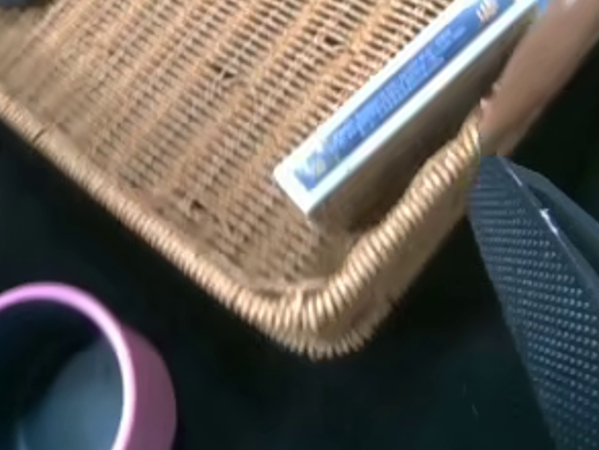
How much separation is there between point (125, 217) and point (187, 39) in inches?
5.09

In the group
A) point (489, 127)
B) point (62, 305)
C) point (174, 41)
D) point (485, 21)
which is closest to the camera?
point (489, 127)

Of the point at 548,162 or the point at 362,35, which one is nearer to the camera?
the point at 548,162

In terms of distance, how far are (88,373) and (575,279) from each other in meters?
0.23

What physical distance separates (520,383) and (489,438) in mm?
23

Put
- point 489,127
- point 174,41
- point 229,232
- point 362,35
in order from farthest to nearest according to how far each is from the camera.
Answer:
point 174,41
point 362,35
point 229,232
point 489,127

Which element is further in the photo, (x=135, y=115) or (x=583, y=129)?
(x=135, y=115)

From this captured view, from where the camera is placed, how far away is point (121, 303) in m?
0.30

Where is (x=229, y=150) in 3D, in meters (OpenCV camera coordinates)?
(-0.033, -0.035, 0.310)

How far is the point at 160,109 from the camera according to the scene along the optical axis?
325 mm

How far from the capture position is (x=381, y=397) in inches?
10.42

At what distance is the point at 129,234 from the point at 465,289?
0.15m

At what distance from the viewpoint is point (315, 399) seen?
268 mm

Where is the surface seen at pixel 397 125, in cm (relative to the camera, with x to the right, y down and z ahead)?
(3.6, -3.8, 26.2)

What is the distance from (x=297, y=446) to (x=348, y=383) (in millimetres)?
31

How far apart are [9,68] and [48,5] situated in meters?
0.04

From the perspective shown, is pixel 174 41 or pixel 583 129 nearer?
pixel 583 129

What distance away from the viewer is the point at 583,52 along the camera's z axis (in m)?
0.18

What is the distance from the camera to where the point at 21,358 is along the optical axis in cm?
27.5

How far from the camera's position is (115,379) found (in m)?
0.28

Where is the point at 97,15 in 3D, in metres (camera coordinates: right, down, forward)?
(-0.113, -0.117, 0.355)

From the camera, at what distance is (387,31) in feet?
1.04

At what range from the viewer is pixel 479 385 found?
261mm
